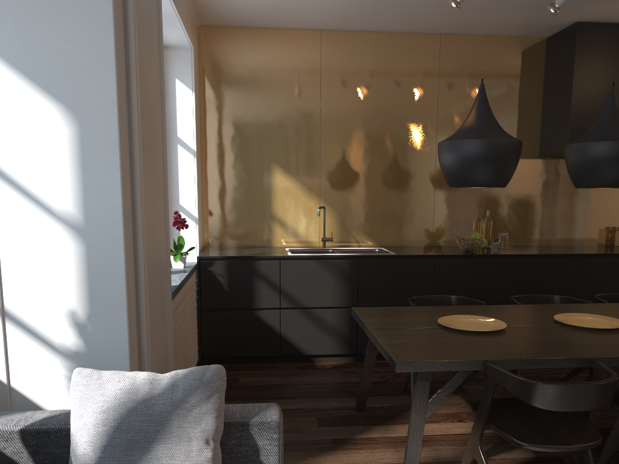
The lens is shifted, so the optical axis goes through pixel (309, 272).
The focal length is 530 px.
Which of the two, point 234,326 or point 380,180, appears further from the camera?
point 380,180

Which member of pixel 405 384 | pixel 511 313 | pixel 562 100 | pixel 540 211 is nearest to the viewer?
pixel 511 313

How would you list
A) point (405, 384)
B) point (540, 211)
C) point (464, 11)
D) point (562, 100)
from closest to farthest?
1. point (405, 384)
2. point (464, 11)
3. point (562, 100)
4. point (540, 211)

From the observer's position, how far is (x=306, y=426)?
10.5ft

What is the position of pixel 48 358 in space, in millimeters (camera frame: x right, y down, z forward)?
(-993, 328, 2030)

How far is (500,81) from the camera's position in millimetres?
4877

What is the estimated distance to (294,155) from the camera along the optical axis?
4795mm

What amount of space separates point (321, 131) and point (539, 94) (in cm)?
205

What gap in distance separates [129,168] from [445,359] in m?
1.51

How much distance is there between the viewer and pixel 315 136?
15.7ft

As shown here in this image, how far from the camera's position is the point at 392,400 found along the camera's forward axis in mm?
3589

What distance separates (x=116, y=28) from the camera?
1911mm

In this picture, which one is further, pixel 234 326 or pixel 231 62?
pixel 231 62

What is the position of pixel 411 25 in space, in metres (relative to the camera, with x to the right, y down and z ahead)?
(0.87, -2.09, 4.52)

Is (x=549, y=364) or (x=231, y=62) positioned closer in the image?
(x=549, y=364)

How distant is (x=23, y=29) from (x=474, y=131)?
195 cm

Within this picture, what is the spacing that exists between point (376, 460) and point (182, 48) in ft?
10.8

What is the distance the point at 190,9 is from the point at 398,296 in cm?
276

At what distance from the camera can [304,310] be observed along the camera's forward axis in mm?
4298

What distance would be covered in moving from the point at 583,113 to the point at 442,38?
4.51 feet

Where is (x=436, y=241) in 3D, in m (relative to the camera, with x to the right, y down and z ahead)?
(1.20, -0.29, 5.04)

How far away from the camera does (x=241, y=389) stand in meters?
3.77

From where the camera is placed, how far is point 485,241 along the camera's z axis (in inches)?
179
